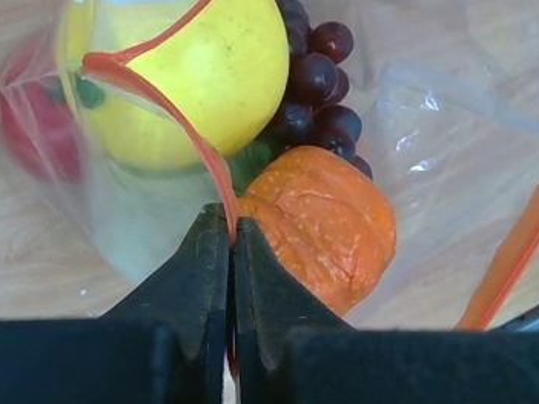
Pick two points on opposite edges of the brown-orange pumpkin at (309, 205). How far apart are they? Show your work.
True size ≈ 4.9 cm
Edge pixels: (269, 165), (379, 276)
Size in the image = sqrt((379 - 269)^2 + (276 - 165)^2) = 156 px
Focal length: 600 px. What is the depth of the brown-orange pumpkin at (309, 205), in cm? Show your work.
Depth = focal length * true size / size in the image = 600 * 4.9 / 156 = 18.8 cm
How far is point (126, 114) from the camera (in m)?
0.186
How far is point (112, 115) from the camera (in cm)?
18.9
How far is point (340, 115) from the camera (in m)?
0.251
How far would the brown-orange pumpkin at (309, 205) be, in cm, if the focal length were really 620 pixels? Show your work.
Depth = focal length * true size / size in the image = 620 * 4.9 / 156 = 19.5 cm
